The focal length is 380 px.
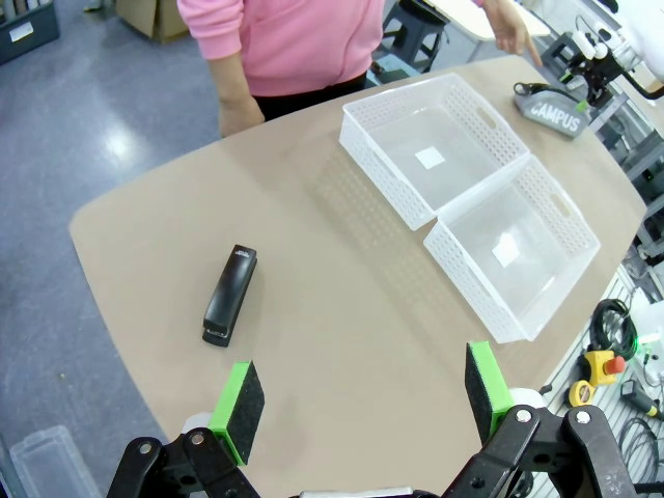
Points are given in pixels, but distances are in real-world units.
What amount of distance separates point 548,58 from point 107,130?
375.8 cm

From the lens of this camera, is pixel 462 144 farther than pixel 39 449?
No

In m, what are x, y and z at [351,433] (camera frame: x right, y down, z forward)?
(0.022, 0.215, 0.419)

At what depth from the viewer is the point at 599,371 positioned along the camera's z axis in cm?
63.6

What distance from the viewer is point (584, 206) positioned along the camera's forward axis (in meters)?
0.705

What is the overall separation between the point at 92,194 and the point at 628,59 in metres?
1.879

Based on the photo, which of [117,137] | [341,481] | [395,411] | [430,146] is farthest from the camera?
[117,137]

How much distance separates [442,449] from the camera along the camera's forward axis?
432 mm

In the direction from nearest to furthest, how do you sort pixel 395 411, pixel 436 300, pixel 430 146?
pixel 395 411 < pixel 436 300 < pixel 430 146

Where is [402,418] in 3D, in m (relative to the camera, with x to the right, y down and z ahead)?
(0.087, 0.207, 0.440)

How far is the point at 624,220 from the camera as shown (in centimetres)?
73.8

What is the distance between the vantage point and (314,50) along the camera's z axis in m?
0.649

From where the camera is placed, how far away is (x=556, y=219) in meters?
0.614

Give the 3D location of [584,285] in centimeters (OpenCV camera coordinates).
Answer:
(48.3, 6.0, 60.9)

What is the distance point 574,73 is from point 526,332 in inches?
26.78

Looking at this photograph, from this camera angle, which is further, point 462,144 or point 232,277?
point 462,144

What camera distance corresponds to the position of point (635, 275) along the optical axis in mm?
1861

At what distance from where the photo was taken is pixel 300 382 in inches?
16.98

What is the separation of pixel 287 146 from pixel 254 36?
0.771 ft

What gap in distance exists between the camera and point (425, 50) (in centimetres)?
216.4

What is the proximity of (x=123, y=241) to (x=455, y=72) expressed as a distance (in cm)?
77.5

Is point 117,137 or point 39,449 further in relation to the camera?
point 117,137

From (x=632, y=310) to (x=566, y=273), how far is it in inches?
18.34
